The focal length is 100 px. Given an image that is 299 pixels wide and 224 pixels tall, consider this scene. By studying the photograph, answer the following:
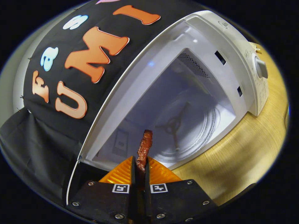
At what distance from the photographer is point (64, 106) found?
22.50 inches

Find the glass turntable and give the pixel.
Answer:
(202, 130)

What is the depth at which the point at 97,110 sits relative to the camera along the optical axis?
62.7 centimetres

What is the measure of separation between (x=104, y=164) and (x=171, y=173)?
153 millimetres

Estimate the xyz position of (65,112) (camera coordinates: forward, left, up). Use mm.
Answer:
(600, 659, 5)

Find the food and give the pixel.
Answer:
[144, 149]

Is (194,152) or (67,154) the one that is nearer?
(194,152)

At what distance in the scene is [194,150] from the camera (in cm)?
20.5

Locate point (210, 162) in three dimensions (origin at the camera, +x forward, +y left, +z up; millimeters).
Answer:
(182, -150, -133)

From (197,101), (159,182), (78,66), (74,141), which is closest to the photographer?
(159,182)

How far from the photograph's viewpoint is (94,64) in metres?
0.443

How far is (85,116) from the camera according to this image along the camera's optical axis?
0.645m

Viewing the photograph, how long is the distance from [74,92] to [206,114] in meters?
0.707

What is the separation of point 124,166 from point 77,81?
2.062 ft

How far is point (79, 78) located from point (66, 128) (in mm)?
526

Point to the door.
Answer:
[74, 183]

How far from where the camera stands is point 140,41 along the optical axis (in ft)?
1.316

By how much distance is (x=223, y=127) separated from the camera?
17.7cm

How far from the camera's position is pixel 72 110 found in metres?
0.602

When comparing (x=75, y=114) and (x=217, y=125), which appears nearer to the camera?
(x=217, y=125)

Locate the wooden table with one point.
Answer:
(248,149)

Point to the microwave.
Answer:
[226,56]
